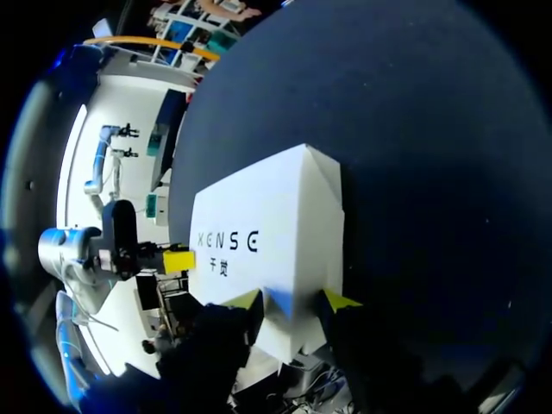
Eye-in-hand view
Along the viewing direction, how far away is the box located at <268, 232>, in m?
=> 0.115 m.
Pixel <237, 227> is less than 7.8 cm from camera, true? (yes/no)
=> No.
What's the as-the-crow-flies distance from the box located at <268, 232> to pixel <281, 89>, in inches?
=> 7.3 in.
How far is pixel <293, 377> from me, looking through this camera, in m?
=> 0.714 m.
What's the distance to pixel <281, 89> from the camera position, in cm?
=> 18.2 cm.
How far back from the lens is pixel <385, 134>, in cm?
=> 10.7 cm.
